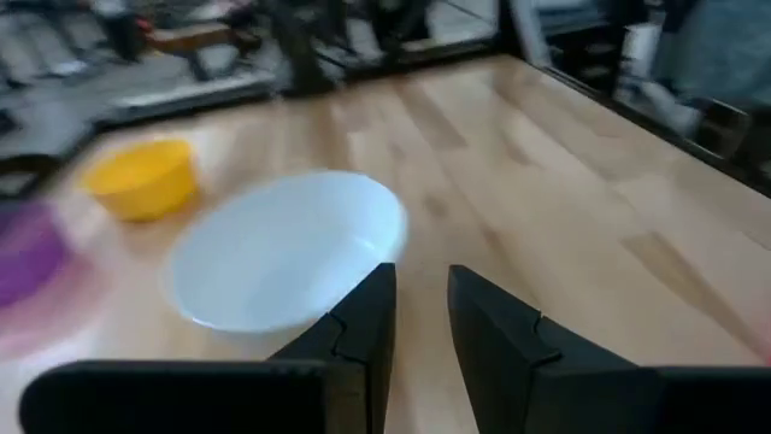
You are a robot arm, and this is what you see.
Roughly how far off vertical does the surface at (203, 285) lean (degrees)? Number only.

19

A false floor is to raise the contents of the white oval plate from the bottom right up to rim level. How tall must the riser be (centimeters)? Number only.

5.7

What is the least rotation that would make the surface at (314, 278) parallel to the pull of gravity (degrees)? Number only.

86

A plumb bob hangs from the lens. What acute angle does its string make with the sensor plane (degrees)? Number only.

36

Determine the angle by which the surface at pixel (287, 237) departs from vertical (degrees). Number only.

24

